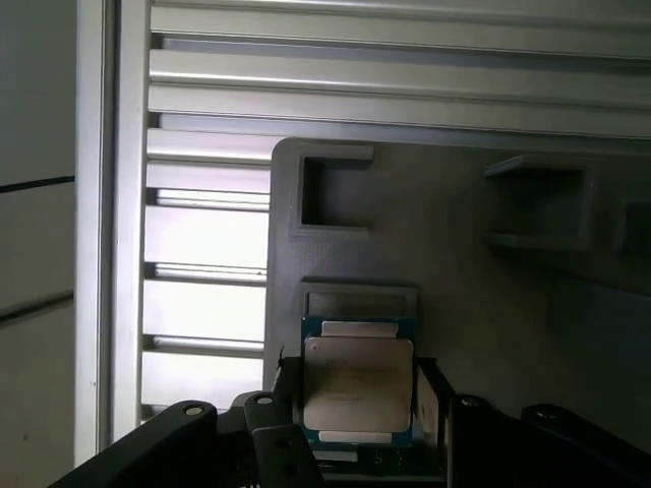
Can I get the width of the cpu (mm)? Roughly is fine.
43 millimetres
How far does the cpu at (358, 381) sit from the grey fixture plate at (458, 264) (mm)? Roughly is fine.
85 millimetres
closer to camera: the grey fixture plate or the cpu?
the cpu
